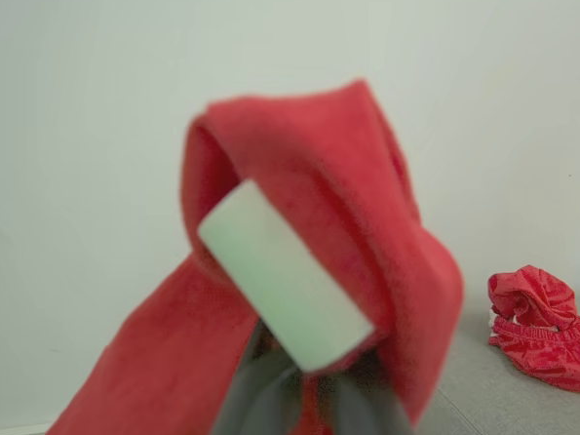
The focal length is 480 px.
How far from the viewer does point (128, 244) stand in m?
0.601

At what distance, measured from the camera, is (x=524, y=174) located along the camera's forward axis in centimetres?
88.6

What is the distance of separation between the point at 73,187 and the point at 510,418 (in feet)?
1.803

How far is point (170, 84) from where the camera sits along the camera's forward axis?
54.6 cm

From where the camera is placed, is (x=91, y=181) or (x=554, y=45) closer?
(x=91, y=181)

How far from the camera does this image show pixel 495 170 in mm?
847

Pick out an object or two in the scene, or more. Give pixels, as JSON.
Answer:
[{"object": "red garment", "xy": [353, 199]}]

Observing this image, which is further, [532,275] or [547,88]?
[547,88]

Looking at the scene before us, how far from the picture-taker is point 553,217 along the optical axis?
989 mm

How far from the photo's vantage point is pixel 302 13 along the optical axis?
58.1 cm

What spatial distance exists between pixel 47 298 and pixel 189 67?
329 mm

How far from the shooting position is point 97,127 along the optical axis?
0.530m

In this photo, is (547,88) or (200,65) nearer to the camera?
(200,65)

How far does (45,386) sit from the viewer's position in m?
0.630

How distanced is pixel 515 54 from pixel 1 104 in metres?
0.712

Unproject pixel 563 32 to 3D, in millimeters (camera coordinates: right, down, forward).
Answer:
(448, -302, 782)

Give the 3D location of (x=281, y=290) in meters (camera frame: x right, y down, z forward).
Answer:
(-0.001, 0.012, 0.076)

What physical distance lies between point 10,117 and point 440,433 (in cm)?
56.8
